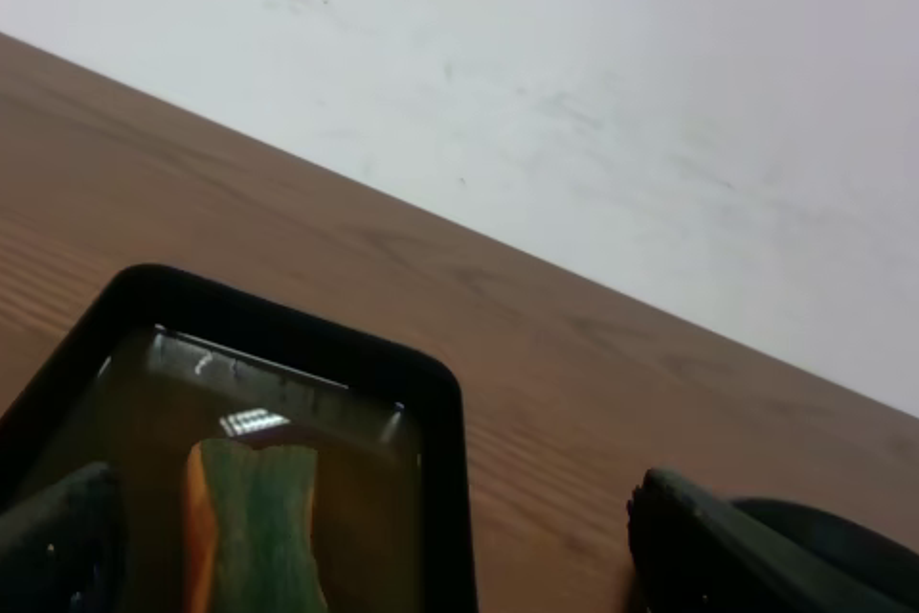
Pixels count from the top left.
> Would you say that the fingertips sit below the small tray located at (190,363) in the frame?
yes
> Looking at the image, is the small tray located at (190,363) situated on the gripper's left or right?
left
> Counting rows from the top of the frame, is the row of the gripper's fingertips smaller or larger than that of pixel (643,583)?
smaller
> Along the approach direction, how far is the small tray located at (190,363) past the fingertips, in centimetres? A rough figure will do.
21
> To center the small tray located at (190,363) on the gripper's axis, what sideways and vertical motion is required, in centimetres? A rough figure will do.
left: 10, down: 11
